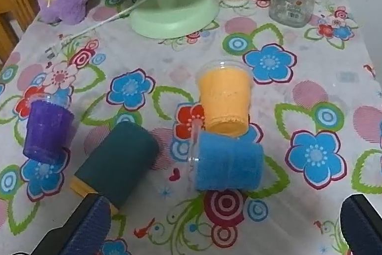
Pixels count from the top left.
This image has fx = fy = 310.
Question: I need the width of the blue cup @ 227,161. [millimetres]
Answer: 75 millimetres.

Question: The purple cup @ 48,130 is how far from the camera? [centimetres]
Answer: 35.4 centimetres.

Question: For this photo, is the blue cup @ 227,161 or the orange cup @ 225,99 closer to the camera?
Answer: The blue cup.

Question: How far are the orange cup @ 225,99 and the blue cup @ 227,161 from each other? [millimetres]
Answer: 85 millimetres.

